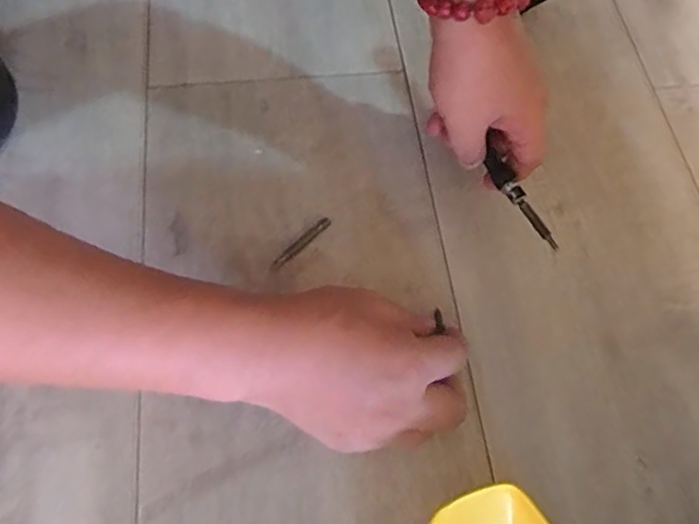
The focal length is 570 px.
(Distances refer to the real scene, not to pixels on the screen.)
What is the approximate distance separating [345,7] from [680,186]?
30.3 cm

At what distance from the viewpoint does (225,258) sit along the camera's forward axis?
37.8 cm

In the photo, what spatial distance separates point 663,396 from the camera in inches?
13.87

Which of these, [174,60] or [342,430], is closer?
[342,430]

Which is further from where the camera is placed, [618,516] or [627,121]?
[627,121]

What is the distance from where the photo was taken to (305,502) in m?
0.319

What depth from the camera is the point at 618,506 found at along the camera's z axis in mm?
328

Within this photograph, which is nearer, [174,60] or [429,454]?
[429,454]

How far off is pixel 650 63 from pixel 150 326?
45.2 centimetres

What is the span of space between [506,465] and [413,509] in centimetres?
6.1

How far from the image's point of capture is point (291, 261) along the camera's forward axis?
380 mm

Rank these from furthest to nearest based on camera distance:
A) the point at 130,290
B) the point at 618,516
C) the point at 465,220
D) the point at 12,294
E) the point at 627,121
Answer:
the point at 627,121 → the point at 465,220 → the point at 618,516 → the point at 130,290 → the point at 12,294

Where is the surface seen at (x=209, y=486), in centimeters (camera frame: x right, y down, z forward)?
(-7.9, 12.6, 31.9)

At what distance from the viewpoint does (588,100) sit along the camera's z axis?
17.75 inches

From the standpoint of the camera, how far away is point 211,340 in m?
0.272

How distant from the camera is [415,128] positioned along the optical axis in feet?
1.423

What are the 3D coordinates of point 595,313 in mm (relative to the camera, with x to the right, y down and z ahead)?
(163, 34, 375)

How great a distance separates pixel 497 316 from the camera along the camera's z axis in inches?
14.70

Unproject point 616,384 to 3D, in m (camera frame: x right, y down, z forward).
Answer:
(0.167, 0.077, 0.356)

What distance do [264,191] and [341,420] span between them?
0.590 ft

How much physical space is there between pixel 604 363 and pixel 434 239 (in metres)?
0.135

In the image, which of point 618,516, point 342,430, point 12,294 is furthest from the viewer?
point 618,516

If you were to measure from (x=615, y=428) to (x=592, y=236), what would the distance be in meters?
0.131
